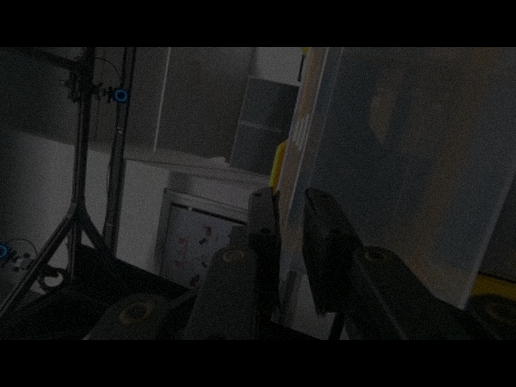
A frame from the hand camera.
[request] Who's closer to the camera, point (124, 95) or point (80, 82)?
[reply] point (80, 82)
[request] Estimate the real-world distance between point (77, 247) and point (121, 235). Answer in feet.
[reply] about 0.9 feet
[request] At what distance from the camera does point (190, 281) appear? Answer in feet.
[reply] about 5.1 feet
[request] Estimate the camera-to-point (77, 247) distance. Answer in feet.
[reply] about 4.6 feet
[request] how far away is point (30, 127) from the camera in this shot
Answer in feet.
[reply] about 5.8 feet
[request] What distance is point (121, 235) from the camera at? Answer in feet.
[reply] about 5.5 feet
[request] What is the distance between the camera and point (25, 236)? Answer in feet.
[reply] about 5.8 feet
